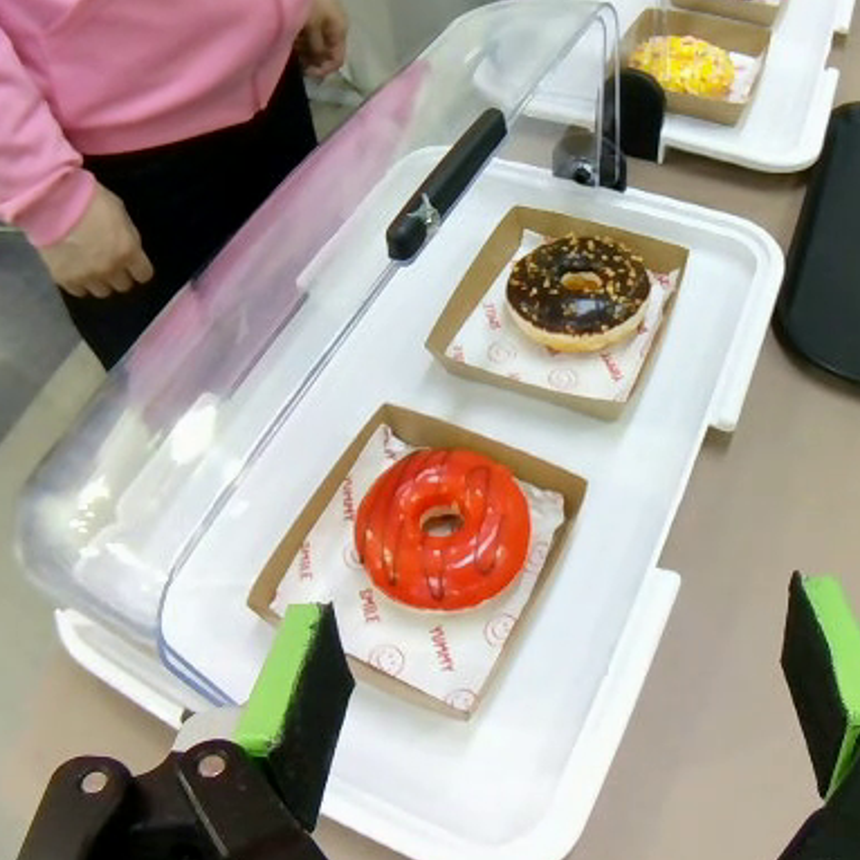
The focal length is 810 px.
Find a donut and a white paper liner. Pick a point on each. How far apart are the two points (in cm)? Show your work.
Donut: at (434, 564), depth ~ 40.0 cm
White paper liner: at (443, 654), depth ~ 40.3 cm
Difference across the image ~ 4.9 cm
Depth difference = 40.3 - 40.0 = 0.3 cm
Distance = sqrt(difference across the image**2 + depth difference**2) = sqrt(4.9**2 + 0.3**2) = 4.9 cm
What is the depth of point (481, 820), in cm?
34.6
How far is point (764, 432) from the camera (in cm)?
48.5
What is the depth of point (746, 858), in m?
0.332
